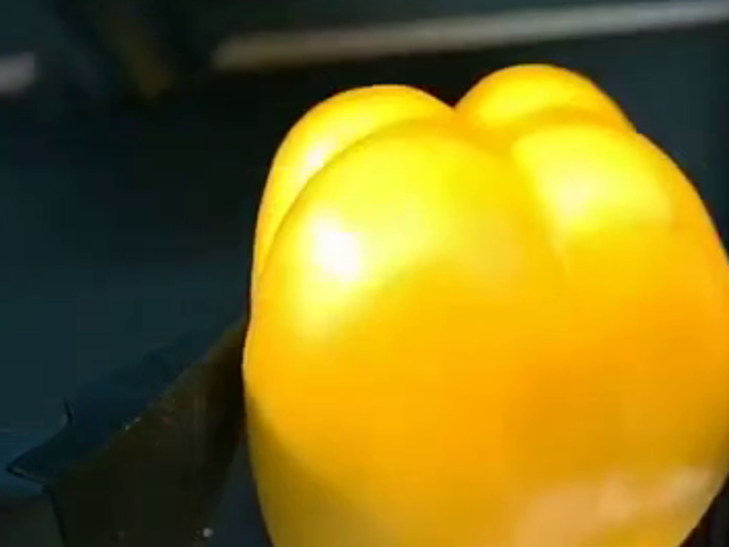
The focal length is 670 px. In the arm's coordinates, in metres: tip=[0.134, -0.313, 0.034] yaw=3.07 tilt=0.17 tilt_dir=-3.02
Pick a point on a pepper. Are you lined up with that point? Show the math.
Pepper: at (497, 344)
Going straight down, the gripper lands at: (501, 355)
Error right in the picture ≈ -0.007 m
Error up in the picture ≈ 0.015 m
Picture right, in the arm's axes = (cos(yaw), sin(yaw)) = (cos(3.07), sin(3.07)) = (-0.997, 0.072)
Picture up, in the arm's axes = (-sin(yaw), cos(yaw)) = (-0.072, -0.997)
Move = error right × picture right + error up × picture up = -0.007 × (-0.997, 0.072) + 0.015 × (-0.072, -0.997) = (0.006, -0.015) m
New position = tip + move = (0.134, -0.313) + (0.006, -0.015) = (0.140, -0.328) m
Length of the move = √(0.006² + (-0.015)²) = 0.016 m
Lined up (within 0.02 m)? 0.016 < 0.02, so yes
